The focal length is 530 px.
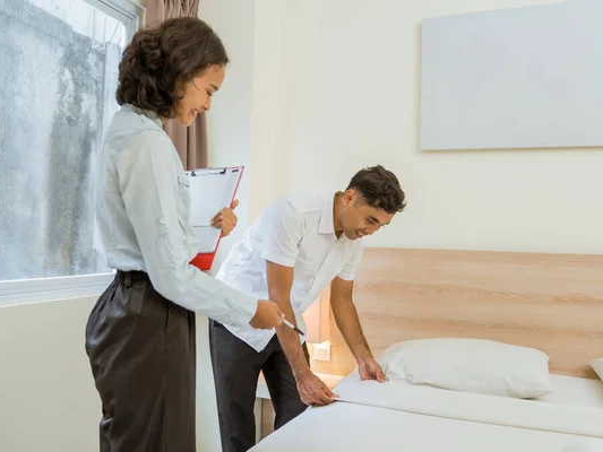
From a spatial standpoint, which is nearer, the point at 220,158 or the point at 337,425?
the point at 337,425

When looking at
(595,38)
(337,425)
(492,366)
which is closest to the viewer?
(337,425)

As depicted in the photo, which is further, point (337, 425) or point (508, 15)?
point (508, 15)

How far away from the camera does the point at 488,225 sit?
7.81ft

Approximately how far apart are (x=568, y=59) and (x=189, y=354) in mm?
2068

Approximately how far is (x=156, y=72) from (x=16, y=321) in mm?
1031

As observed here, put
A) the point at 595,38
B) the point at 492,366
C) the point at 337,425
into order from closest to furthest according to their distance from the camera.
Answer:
the point at 337,425
the point at 492,366
the point at 595,38

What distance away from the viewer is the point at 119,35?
2271 millimetres

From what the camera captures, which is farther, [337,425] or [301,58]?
[301,58]

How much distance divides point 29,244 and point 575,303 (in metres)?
2.09

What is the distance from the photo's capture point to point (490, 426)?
1485mm

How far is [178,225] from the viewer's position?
3.26 ft

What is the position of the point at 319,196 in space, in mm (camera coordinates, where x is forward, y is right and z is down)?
(1818, 62, -102)

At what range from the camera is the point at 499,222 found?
2.36 metres

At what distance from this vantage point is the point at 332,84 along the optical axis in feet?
8.87

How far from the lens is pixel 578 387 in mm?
1962

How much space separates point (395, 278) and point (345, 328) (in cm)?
57

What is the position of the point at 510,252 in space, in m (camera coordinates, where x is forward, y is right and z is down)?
(2.29, 0.90, 0.11)

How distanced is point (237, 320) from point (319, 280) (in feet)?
2.60

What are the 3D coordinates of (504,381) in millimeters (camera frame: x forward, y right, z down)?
(1807, 691, 531)

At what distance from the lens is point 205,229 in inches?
51.4

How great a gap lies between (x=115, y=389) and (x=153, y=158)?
16.9 inches

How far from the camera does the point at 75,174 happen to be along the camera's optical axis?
200 centimetres
